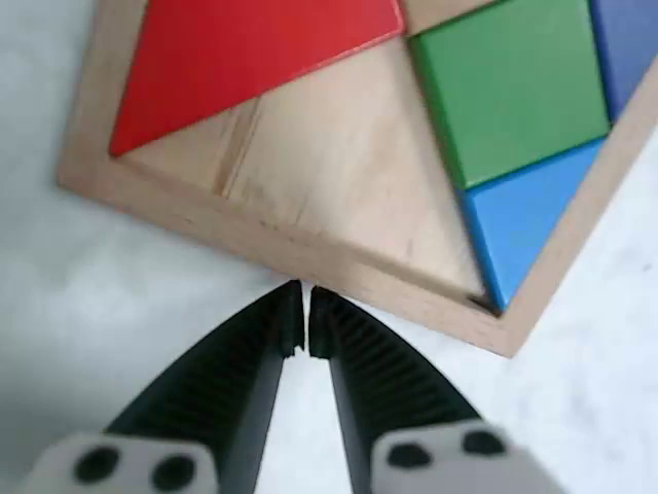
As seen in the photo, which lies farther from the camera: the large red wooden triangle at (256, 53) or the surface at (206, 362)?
the large red wooden triangle at (256, 53)
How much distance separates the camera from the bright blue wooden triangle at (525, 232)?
approx. 135 mm
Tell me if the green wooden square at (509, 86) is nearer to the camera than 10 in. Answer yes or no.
yes
